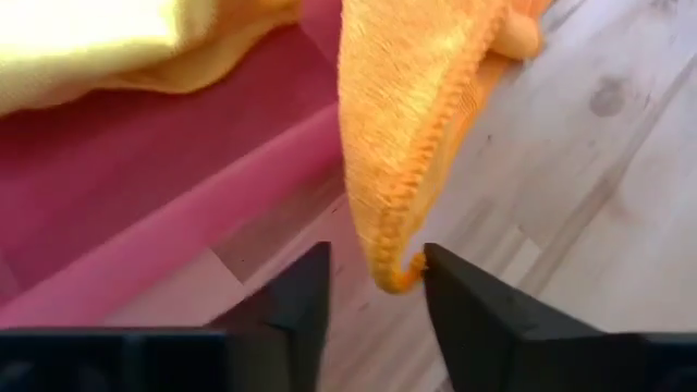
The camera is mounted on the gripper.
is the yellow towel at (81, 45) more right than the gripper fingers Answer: No.
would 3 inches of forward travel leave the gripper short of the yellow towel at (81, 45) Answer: No.
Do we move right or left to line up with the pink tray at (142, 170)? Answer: Left.
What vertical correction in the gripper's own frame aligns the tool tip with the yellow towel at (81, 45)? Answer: Up 6.4 centimeters.
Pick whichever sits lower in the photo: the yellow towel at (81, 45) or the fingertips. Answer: The fingertips.
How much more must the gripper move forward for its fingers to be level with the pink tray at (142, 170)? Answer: Around 5.4 centimeters.
